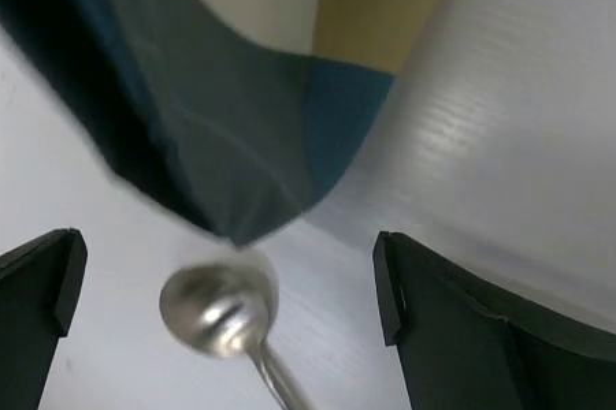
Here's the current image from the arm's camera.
Looking down the gripper's axis, the fingertips are behind the spoon by 29 mm.
The left-right offset of the spoon with respect to the end effector is 8 mm left.
